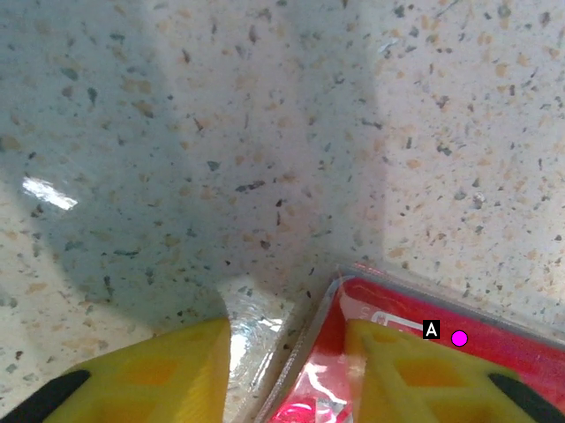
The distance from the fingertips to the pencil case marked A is 5.6 cm.
